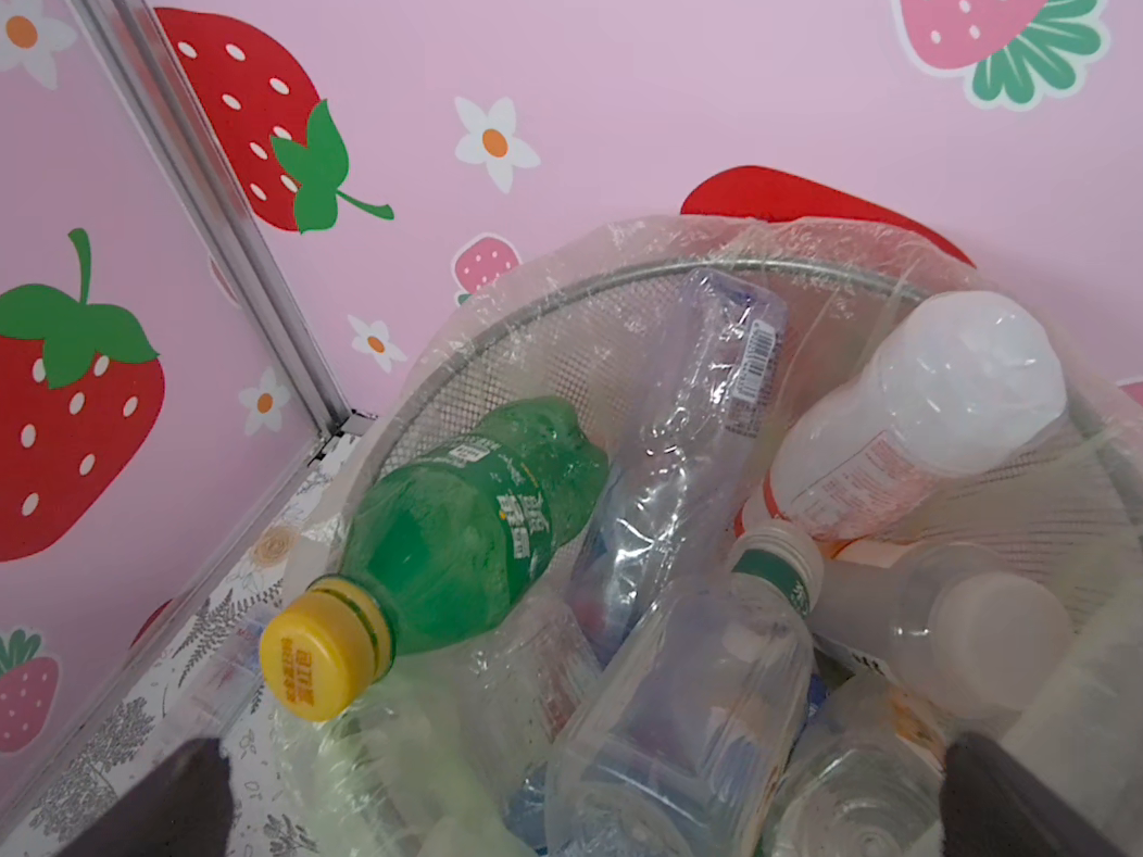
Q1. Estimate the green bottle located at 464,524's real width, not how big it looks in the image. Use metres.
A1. 0.057 metres

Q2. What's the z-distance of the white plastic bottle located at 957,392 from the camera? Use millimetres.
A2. 239 millimetres

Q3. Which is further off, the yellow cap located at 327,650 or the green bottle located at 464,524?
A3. the green bottle

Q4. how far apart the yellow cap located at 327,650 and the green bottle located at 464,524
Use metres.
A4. 0.059 metres

